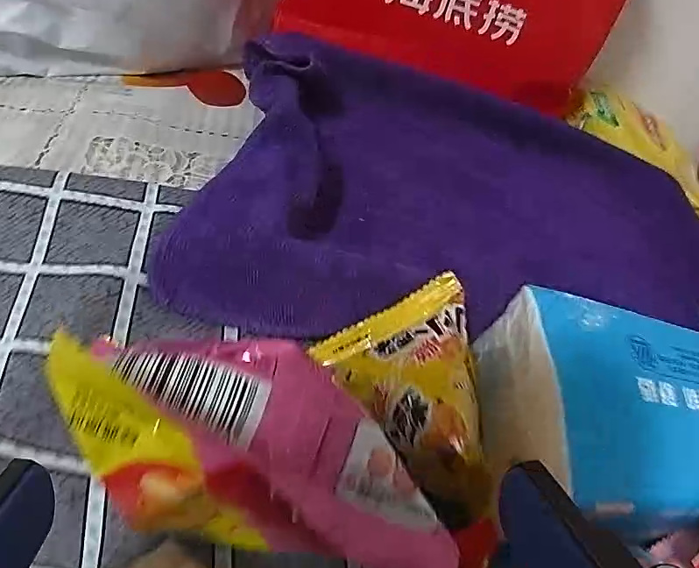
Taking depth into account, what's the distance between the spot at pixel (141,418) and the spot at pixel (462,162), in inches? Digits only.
11
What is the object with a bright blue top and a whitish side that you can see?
It looks like a pack of tissues.
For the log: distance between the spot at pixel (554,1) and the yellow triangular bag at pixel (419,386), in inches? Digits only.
12
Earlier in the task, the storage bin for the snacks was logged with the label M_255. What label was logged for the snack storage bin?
M_255
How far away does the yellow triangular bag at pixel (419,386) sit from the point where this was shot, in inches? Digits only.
6
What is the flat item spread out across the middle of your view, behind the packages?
A purple towel or cloth.
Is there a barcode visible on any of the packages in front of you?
Yes, there is.
